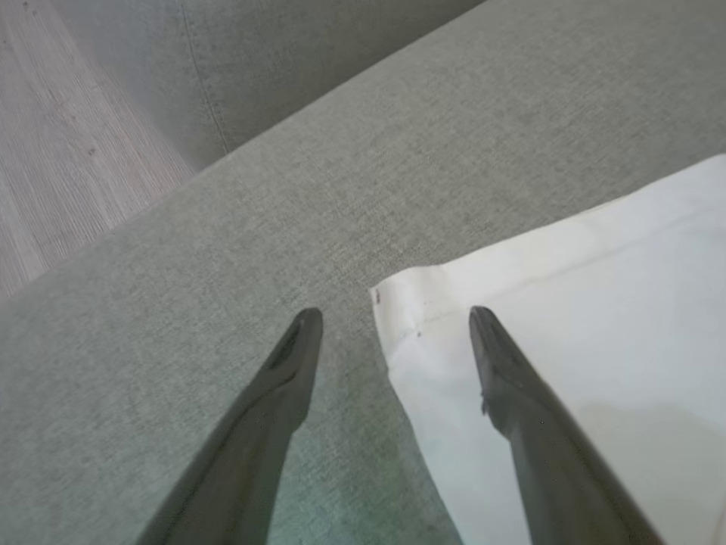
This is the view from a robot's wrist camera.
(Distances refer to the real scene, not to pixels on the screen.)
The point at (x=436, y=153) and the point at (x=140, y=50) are 0.226 metres apart.
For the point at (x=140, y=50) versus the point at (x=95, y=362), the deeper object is the point at (x=140, y=50).
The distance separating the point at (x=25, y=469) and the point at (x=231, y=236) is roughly 0.101 metres.
